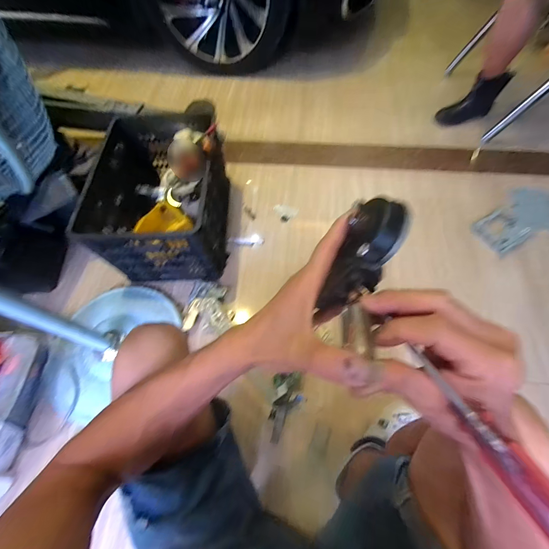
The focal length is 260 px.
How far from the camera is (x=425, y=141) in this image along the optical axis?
1.128 meters

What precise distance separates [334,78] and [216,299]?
1.289 meters

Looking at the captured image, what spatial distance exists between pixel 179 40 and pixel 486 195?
1.533 m

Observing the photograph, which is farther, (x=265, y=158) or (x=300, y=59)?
(x=300, y=59)

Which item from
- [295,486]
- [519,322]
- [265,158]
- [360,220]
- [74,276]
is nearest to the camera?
[360,220]

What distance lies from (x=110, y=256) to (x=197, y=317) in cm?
29.7

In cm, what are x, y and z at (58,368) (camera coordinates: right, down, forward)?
(-57.6, 25.2, 69.9)

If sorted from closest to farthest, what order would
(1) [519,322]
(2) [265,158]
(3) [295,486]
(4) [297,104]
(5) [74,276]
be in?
(3) [295,486] < (1) [519,322] < (5) [74,276] < (2) [265,158] < (4) [297,104]

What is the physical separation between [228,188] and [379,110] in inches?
31.09

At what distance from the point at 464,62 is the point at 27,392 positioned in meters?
2.068

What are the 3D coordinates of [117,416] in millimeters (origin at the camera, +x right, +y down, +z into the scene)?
(-152, 138, 255)

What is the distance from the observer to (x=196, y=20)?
1.169 meters

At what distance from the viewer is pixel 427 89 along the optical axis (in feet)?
4.026

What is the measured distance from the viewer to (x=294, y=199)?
3.324 feet

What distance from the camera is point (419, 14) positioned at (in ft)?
5.523

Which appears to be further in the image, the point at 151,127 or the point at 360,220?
the point at 151,127

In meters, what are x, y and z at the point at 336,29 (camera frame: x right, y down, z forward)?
(0.281, -1.109, 1.190)

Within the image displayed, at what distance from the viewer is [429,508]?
292mm

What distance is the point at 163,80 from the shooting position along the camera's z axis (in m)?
1.491

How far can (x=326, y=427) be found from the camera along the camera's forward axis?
2.243ft

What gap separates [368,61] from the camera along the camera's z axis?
1342 millimetres

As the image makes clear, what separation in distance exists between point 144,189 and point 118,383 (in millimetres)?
842

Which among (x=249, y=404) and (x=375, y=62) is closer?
(x=249, y=404)
